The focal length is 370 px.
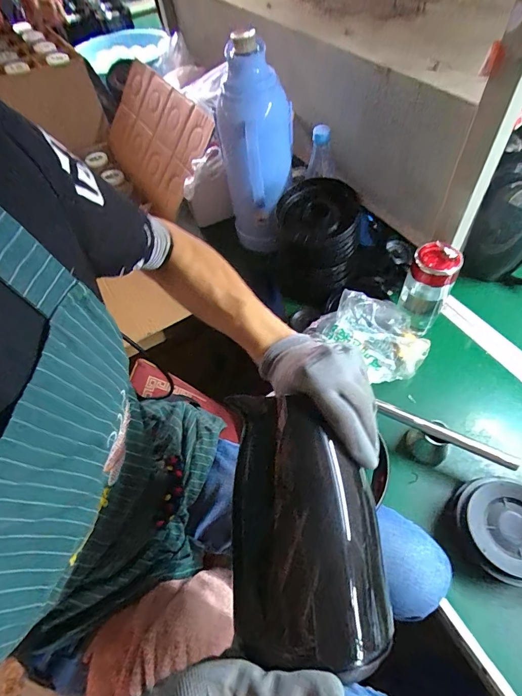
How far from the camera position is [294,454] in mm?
325

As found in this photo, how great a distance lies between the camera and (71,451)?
274mm

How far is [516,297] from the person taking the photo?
753 millimetres

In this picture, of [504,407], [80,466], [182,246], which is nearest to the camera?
[80,466]

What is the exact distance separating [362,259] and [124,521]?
0.64 m

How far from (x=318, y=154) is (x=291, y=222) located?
0.15 m

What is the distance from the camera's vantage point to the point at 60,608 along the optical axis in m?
0.40

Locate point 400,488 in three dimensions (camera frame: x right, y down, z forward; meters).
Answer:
(0.200, 0.202, 0.538)

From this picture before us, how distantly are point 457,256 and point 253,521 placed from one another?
1.527ft

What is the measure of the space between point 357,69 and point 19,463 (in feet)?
2.37

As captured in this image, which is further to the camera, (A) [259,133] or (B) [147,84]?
(B) [147,84]

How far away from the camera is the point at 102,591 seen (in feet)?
1.37

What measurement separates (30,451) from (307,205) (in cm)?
56.1

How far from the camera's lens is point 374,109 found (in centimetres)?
69.0

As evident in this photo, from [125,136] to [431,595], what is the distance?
114.7 cm

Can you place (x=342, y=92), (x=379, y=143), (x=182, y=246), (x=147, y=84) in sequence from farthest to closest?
1. (x=147, y=84)
2. (x=379, y=143)
3. (x=342, y=92)
4. (x=182, y=246)

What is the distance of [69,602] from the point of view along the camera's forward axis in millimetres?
398

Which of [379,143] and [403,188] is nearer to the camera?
[379,143]

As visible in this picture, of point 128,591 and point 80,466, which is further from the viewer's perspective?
point 128,591

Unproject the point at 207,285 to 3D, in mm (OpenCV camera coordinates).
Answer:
(-58, -68, 408)

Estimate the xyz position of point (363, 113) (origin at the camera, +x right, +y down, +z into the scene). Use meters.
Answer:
(0.195, -0.446, 0.710)

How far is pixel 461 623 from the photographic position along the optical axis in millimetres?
444

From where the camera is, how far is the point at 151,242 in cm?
37.7
